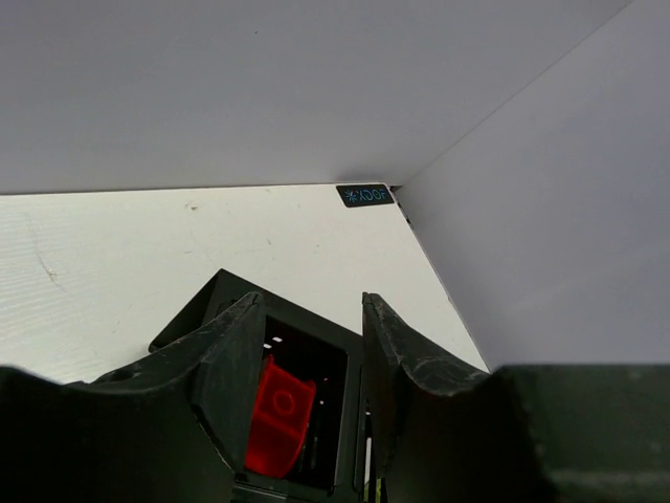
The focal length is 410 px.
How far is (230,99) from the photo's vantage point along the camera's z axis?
1.025 ft

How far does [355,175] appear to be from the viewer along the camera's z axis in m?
0.548

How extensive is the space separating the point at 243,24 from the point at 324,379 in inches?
8.89

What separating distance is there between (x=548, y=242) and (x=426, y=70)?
28.5cm

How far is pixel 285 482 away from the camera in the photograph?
18.4cm

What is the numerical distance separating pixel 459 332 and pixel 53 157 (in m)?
0.484

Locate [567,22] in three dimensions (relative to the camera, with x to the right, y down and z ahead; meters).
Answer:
(0.254, -0.245, 0.429)

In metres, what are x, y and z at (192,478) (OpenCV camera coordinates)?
(-0.024, 0.039, 0.072)

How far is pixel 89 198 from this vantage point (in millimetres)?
329

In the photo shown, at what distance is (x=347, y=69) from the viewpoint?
34.3 centimetres

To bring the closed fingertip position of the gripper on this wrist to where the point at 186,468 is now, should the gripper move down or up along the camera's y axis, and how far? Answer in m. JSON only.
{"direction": "down", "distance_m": 0.019}

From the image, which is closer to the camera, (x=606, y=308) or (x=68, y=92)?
(x=68, y=92)

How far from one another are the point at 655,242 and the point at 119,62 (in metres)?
0.546

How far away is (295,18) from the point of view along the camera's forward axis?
27.1 centimetres

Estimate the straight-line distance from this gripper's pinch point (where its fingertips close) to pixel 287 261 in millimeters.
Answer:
278

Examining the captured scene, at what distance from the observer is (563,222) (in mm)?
516

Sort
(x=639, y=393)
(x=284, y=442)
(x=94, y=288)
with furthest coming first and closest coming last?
1. (x=94, y=288)
2. (x=284, y=442)
3. (x=639, y=393)

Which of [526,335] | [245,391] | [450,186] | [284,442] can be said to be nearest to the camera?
[245,391]

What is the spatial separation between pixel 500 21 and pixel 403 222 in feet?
0.922

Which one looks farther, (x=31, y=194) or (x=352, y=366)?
(x=31, y=194)

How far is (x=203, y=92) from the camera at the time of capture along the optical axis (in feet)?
0.962

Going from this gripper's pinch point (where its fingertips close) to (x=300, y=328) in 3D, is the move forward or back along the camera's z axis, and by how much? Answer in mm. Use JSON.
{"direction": "forward", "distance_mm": 80}

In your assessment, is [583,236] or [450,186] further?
[450,186]

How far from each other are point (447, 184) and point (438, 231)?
0.072 m

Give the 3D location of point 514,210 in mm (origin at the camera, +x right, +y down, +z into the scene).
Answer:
(254, -61, 554)

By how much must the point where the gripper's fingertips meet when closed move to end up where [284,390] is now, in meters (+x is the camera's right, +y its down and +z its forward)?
(-0.018, 0.058, 0.077)

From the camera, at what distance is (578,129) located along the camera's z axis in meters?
0.491
